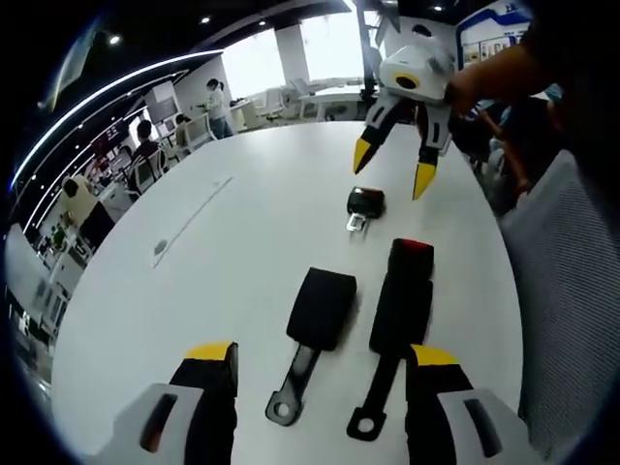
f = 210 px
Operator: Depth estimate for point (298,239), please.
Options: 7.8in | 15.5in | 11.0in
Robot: 11.0in
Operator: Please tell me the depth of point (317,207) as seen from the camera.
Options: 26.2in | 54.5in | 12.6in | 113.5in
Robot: 12.6in
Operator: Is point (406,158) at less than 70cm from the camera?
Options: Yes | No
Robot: Yes
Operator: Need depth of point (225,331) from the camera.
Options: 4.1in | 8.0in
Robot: 8.0in
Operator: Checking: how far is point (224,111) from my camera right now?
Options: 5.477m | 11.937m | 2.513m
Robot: 2.513m
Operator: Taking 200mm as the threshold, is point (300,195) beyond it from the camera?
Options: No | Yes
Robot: Yes
